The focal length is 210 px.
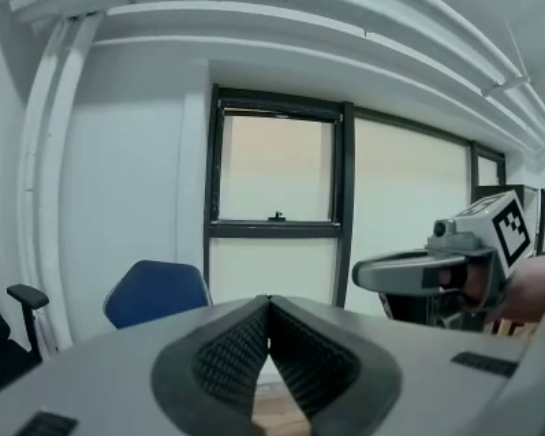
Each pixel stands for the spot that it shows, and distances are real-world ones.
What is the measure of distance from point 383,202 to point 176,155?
1.418m

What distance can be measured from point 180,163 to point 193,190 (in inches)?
5.37

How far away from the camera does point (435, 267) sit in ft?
0.511

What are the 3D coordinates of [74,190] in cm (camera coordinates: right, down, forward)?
(-95.5, -10.6, 75.1)

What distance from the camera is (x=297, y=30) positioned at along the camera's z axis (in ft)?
2.743

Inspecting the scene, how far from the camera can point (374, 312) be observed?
60.46 inches

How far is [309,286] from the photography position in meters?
1.400

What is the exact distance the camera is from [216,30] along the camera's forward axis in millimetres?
794

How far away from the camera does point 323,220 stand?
54.89 inches

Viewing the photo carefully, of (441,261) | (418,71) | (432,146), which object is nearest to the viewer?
(441,261)

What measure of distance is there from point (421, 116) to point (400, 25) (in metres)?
0.859

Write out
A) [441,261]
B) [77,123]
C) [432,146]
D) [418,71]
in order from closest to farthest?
[441,261], [77,123], [418,71], [432,146]

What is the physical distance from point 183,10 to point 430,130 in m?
2.038

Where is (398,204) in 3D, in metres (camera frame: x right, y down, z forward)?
(0.991, -0.090, 1.492)

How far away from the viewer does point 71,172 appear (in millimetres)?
737

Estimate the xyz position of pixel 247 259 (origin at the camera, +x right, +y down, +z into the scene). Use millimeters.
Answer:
(-153, 260, 1288)

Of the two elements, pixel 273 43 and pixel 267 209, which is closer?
pixel 273 43

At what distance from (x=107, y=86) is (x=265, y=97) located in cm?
89.8

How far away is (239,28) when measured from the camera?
808mm

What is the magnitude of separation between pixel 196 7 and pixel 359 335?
4.097 feet

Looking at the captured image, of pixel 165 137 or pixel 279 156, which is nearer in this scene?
pixel 165 137

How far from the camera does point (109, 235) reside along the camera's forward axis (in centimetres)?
81.8

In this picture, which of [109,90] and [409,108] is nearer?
[109,90]
